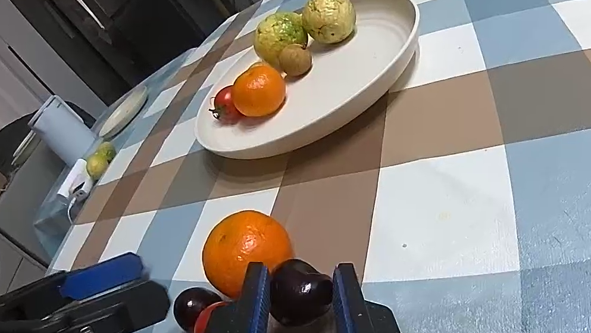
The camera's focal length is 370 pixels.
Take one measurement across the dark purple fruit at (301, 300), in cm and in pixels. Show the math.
Actual size ≈ 2.5 cm
Edge pixels: (301, 260), (301, 324)
Size in the image = 324 - 260 = 64 px
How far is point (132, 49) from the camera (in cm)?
226.9
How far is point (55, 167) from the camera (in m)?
1.166
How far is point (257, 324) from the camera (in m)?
0.090
